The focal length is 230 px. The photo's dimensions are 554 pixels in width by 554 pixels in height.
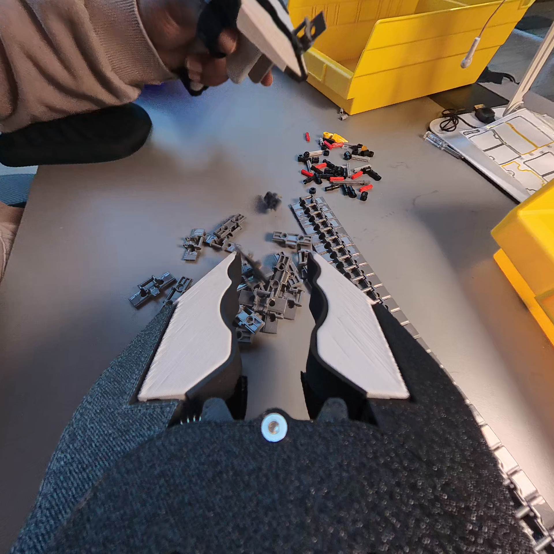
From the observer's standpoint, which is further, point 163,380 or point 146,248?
point 146,248

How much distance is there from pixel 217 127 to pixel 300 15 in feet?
0.830

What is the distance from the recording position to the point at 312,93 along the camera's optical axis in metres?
0.393

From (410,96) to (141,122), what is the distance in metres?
0.409

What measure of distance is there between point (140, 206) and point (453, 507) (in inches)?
11.83

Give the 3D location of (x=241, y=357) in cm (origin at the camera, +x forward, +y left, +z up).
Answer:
(17.0, 2.6, -5.9)

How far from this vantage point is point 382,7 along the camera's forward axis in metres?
0.424

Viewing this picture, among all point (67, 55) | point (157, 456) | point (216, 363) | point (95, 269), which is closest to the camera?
point (157, 456)

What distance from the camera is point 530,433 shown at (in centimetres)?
14.7

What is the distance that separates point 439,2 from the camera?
1.356 ft

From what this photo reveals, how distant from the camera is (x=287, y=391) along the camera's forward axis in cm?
15.9

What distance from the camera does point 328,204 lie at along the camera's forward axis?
255 millimetres

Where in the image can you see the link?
(312,28)

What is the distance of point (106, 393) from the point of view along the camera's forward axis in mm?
62

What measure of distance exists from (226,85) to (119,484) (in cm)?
52.6

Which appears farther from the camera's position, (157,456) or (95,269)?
(95,269)

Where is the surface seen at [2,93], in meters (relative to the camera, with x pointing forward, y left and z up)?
(0.244, 0.289, 0.193)

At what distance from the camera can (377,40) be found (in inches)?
10.85
